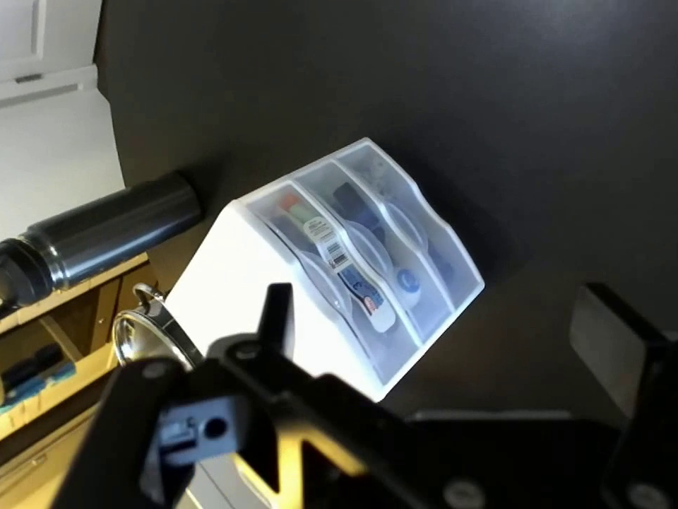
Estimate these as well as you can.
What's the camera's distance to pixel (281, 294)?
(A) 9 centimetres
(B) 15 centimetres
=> (B) 15 centimetres
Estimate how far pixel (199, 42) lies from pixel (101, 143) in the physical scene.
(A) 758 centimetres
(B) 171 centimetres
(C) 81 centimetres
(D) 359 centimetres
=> (B) 171 centimetres
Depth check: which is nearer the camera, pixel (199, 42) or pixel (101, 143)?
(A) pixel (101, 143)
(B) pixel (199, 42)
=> (B) pixel (199, 42)
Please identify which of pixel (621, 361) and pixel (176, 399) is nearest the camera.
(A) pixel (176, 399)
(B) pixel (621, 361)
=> (A) pixel (176, 399)
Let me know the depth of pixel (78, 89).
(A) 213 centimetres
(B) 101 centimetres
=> (A) 213 centimetres
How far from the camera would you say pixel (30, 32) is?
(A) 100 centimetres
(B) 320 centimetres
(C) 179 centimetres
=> (C) 179 centimetres
